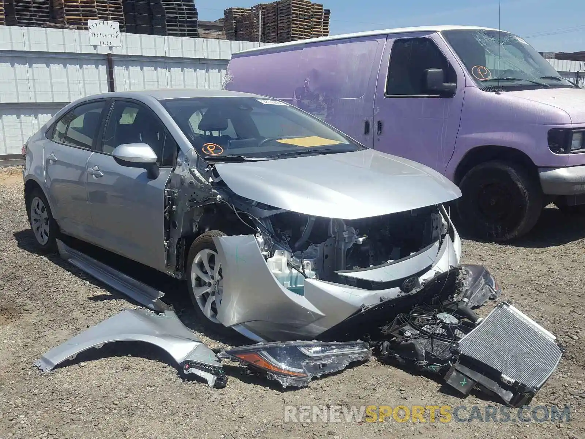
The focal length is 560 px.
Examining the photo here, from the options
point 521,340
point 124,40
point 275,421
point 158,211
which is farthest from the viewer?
point 124,40

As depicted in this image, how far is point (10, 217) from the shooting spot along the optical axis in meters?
7.76

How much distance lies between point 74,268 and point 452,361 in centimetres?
377

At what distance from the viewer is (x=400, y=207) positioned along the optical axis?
3.43 m

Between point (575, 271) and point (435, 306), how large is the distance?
204cm

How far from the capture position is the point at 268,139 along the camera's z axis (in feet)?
14.5

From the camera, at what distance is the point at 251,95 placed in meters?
5.11

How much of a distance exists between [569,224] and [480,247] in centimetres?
168

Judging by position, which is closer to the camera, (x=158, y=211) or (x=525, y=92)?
(x=158, y=211)

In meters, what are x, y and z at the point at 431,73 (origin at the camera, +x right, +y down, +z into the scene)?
(1.51, -1.59, 6.09)

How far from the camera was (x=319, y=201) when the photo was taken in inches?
132

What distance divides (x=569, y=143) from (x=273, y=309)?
3712mm

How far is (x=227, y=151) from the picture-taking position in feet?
13.4

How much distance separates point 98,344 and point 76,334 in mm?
526

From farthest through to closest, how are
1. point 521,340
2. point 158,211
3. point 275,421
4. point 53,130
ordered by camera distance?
point 53,130 > point 158,211 > point 521,340 > point 275,421

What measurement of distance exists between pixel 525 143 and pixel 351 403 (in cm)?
372

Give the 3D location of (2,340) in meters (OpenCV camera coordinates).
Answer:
(-2.04, 0.85, 3.92)

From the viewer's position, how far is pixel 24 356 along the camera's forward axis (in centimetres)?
364

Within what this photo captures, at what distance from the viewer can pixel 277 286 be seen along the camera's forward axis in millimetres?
3256

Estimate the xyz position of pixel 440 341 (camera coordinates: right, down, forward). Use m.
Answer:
(0.88, 0.73, 3.34)

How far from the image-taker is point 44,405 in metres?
3.03

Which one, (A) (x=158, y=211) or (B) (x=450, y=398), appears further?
(A) (x=158, y=211)

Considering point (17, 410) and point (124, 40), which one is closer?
point (17, 410)
